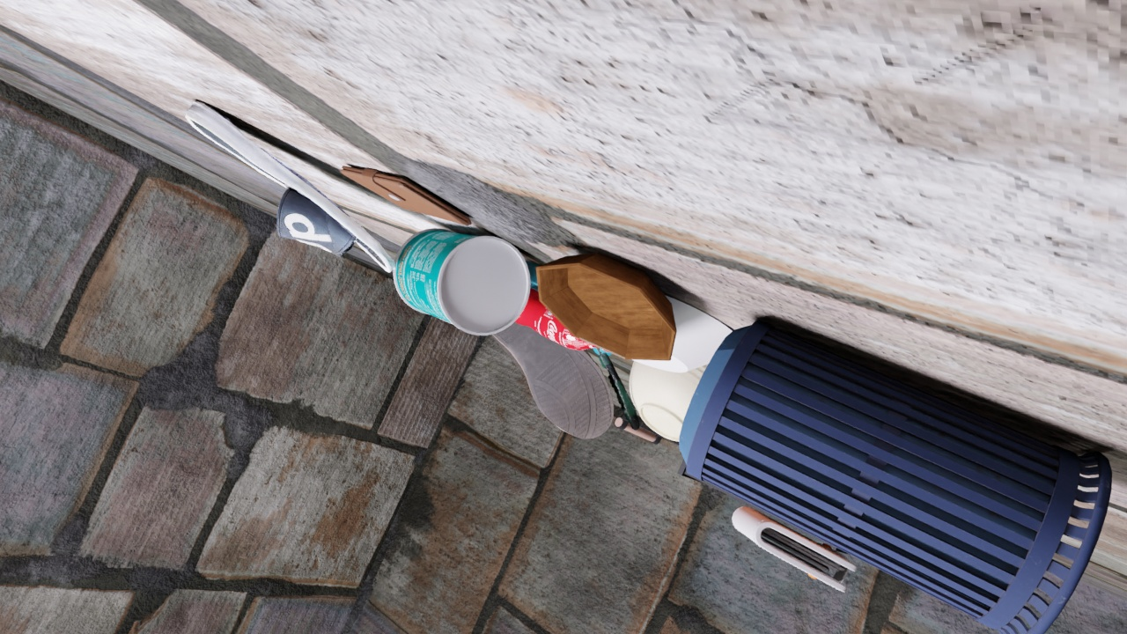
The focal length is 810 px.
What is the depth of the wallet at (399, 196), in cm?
77.1
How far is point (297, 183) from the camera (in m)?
0.83
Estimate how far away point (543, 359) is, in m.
0.99
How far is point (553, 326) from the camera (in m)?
0.84
